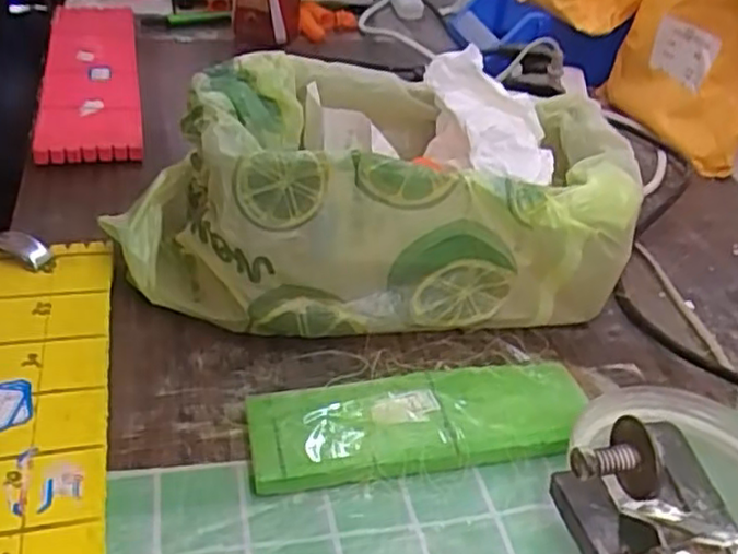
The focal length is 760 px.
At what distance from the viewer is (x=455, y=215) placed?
16.48 inches

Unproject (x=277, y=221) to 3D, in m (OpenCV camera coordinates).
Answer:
(-0.048, -0.029, 0.398)

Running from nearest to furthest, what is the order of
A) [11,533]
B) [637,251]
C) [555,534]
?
[11,533] → [555,534] → [637,251]

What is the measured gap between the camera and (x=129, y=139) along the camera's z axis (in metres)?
0.595

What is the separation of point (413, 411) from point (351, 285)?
8.3cm

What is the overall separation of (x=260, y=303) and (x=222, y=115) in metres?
0.103

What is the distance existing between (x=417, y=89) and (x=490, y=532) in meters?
0.296

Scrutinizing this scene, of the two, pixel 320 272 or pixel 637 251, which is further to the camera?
pixel 637 251

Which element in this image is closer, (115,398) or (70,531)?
(70,531)

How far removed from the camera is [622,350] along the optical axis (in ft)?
1.548

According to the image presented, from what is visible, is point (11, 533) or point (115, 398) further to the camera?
point (115, 398)

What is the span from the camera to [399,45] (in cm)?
91.6

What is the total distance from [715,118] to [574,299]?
0.302 metres

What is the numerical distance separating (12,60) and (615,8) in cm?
63.5

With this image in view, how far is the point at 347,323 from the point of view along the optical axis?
0.431 metres

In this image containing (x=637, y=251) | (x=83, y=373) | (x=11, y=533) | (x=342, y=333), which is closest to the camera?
(x=11, y=533)

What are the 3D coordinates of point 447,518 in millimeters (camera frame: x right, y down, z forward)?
(37, 112, 351)

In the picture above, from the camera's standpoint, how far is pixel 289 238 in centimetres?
40.2

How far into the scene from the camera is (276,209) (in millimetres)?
396

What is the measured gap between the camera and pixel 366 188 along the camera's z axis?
1.322 feet

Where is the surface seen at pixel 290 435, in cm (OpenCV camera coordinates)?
(-3.8, 7.7, 36.7)

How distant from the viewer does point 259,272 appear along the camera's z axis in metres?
0.404

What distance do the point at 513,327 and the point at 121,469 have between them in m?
0.237
